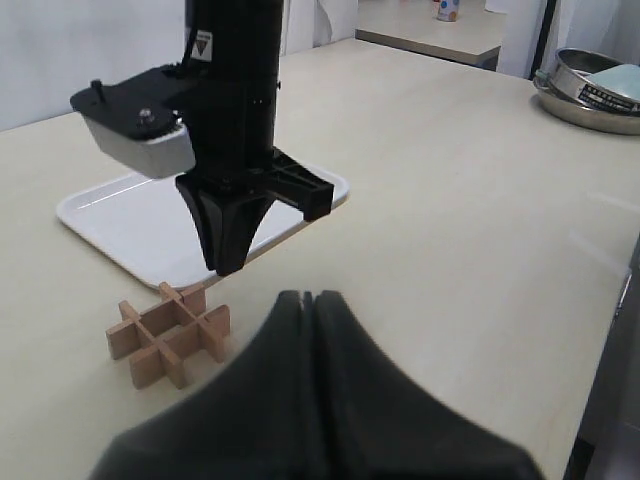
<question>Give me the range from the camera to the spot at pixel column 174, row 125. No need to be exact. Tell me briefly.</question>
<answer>232 millimeters, roughly.</answer>
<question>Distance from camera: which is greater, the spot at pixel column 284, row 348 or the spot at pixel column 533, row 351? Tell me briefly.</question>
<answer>The spot at pixel column 533, row 351.</answer>
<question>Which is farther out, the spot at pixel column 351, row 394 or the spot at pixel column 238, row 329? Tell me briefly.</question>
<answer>The spot at pixel column 238, row 329.</answer>
